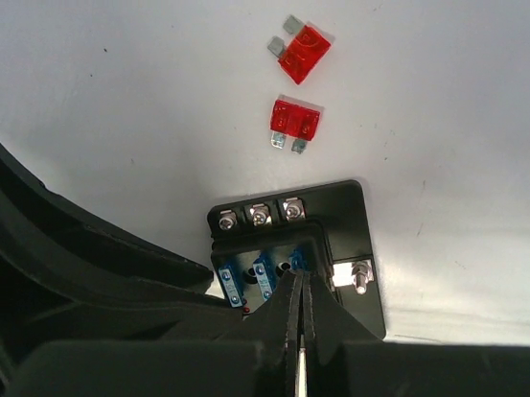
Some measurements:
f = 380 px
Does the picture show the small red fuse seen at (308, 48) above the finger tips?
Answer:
Yes.
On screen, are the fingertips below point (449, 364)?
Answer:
No.
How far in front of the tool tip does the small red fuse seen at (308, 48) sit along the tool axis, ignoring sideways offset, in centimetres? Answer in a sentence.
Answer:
The forward distance from the fingertips along the approach axis to the small red fuse seen at (308, 48) is 6.2 centimetres.
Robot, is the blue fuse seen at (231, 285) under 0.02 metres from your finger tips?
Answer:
No.
